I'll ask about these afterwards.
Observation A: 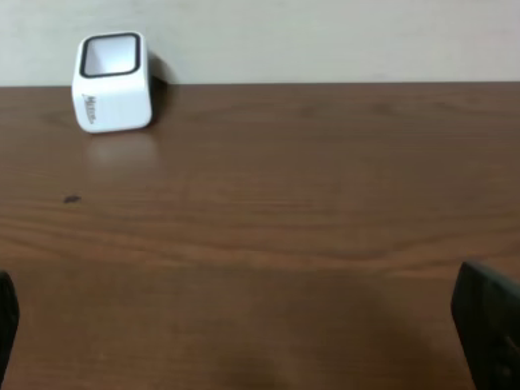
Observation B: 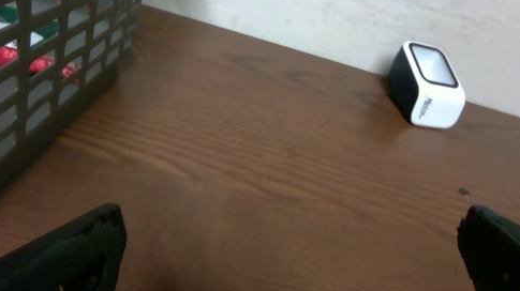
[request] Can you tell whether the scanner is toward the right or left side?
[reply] right
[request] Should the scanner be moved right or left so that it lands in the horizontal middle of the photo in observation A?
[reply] right
